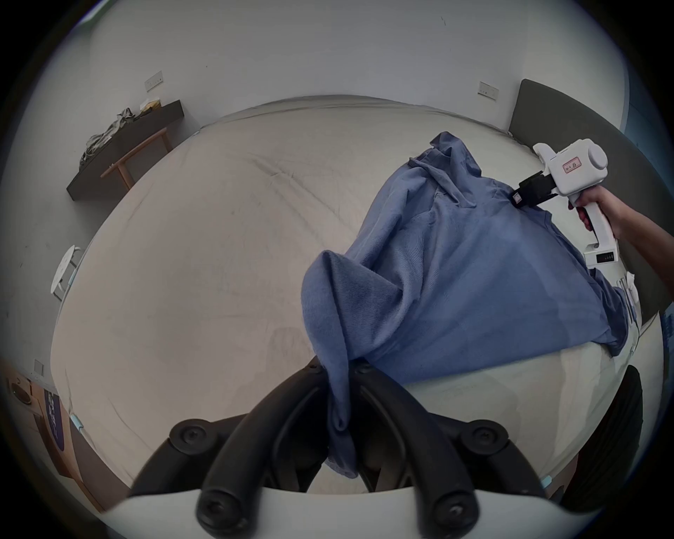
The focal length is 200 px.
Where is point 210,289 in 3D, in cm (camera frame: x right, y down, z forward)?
(-13.3, 2.0, 18.1)

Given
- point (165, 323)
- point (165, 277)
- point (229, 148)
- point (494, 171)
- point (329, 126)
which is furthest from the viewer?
point (329, 126)

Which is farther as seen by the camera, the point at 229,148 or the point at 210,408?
the point at 229,148

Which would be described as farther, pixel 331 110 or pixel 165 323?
pixel 331 110

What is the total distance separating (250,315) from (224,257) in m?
0.085

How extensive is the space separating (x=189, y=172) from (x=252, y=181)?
251 millimetres

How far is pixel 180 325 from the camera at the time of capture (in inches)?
6.18

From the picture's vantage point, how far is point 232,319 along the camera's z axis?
0.164m

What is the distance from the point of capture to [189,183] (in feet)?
1.074

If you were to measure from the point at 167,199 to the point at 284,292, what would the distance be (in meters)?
0.371

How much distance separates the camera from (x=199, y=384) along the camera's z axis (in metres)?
0.127

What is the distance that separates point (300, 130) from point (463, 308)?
1.868 ft

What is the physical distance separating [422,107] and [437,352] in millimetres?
1240

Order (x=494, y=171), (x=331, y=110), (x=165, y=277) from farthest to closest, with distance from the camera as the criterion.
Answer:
1. (x=331, y=110)
2. (x=494, y=171)
3. (x=165, y=277)

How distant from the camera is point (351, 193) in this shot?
0.267 meters

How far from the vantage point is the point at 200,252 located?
0.212 meters

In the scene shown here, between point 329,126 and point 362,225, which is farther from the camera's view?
point 329,126

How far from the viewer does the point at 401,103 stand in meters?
0.832

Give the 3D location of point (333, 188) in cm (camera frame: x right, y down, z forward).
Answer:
(-0.6, -11.8, 27.4)

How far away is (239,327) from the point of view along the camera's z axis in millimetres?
159

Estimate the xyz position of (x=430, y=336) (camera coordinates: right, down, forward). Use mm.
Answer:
(67, 48, 129)

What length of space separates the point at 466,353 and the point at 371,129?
56.9 centimetres

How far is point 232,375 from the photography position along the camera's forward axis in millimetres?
135
